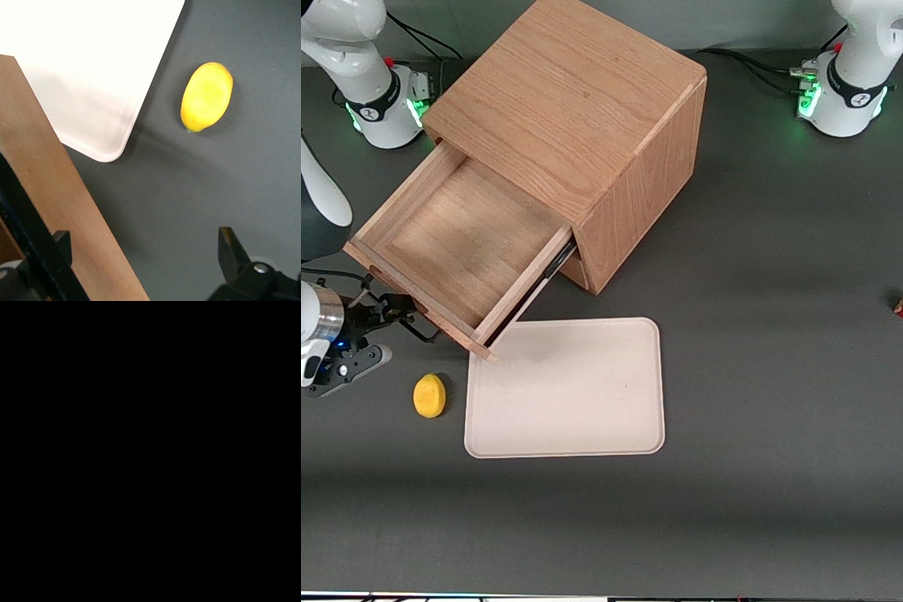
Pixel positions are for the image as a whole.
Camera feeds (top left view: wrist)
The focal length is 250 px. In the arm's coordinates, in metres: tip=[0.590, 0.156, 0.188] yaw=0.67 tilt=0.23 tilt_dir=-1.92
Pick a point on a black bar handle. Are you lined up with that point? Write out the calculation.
Black bar handle: at (9, 204)
Spot straight below the gripper: (180, 148)
Offset right in the picture ≈ -0.036 m
Offset up in the picture ≈ 0.044 m, ignoring height (the point only appears below the landing spot because of the viewpoint)
Picture right, in the arm's axes = (cos(yaw), sin(yaw)) = (cos(0.67), sin(0.67)) = (0.784, 0.621)
Picture up, in the arm's axes = (-sin(yaw), cos(yaw)) = (-0.621, 0.784)
Move = offset right × picture right + offset up × picture up = -0.036 × (0.784, 0.621) + 0.044 × (-0.621, 0.784) = (-0.056, 0.012) m
Target = tip + move = (0.590, 0.156) + (-0.056, 0.012) = (0.534, 0.168) m
Distance to move = √((-0.056)² + 0.012²) = 0.057 m
Lined up (within 0.02 m)? 0.057 ≥ 0.02, so no
